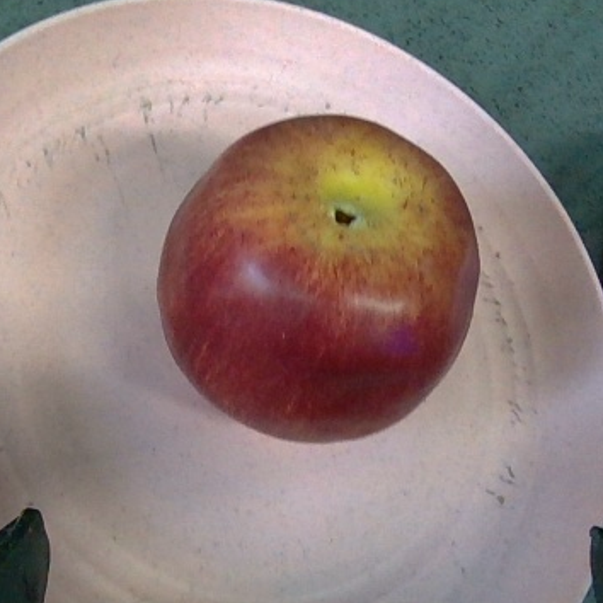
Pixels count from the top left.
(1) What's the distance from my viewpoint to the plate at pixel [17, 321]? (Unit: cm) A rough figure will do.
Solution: 19 cm.
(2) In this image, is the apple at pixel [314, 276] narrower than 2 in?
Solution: Nope.
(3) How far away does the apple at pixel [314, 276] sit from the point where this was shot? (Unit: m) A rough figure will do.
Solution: 0.14 m.
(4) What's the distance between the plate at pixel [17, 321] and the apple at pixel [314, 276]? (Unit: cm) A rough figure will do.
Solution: 9 cm.
